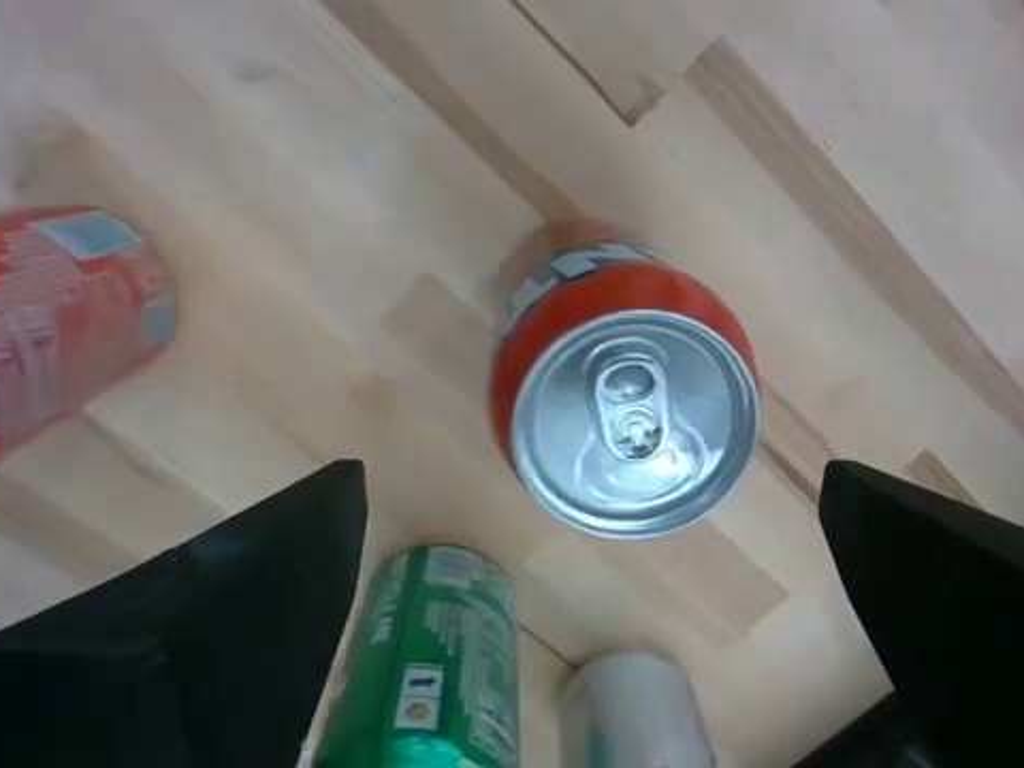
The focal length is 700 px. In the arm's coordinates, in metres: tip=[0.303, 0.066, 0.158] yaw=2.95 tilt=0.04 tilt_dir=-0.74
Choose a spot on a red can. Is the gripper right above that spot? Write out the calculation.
Red can: pixel (626, 385)
Going straight down, the gripper lands at: (603, 402)
Gap right in the picture ≈ 0.005 m
Gap up in the picture ≈ 0.003 m
Picture right, in the arm's axes = (cos(yaw), sin(yaw)) = (cos(2.95), sin(2.95)) = (-0.982, 0.190)
Picture up, in the arm's axes = (-sin(yaw), cos(yaw)) = (-0.190, -0.982)
Move = gap right · picture right + gap up · picture up = 0.005 · (-0.982, 0.190) + 0.003 · (-0.190, -0.982) = (-0.005, -0.002) m
New position = tip + move = (0.303, 0.066) + (-0.005, -0.002) = (0.298, 0.064) m
Length of the move = √((-0.005)² + (-0.002)²) = 0.005 m
Lined up (within 0.02 m)? 0.005 < 0.02, so yes
